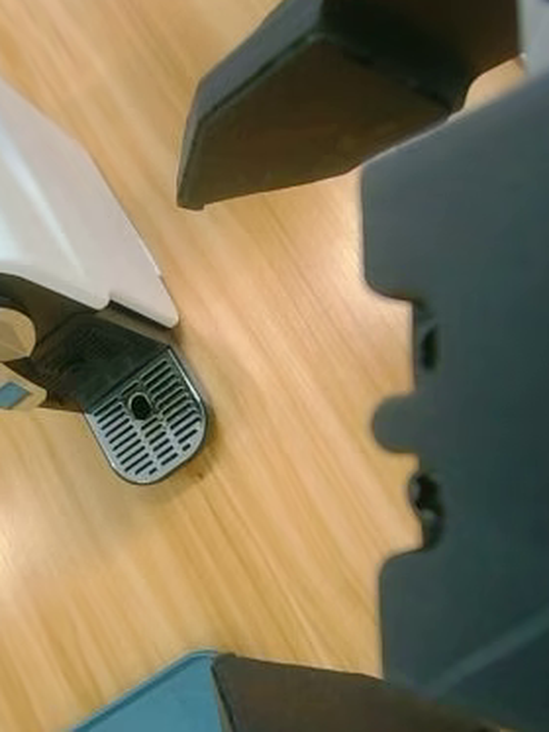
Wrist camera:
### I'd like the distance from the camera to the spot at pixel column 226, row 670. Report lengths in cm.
I'd say 10.7 cm.

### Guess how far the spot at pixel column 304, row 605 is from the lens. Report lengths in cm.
Estimated at 37.1 cm.

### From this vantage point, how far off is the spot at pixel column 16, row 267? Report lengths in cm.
About 26.8 cm.

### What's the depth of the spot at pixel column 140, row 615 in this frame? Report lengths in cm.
I'd estimate 40.4 cm.

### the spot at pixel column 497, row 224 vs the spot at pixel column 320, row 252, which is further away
The spot at pixel column 320, row 252.

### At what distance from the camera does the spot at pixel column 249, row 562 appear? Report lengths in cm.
38.7 cm.

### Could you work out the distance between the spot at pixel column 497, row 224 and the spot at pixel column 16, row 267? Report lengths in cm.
That's roughly 25.9 cm.

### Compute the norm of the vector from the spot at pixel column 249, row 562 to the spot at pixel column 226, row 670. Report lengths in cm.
Close to 29.0 cm.

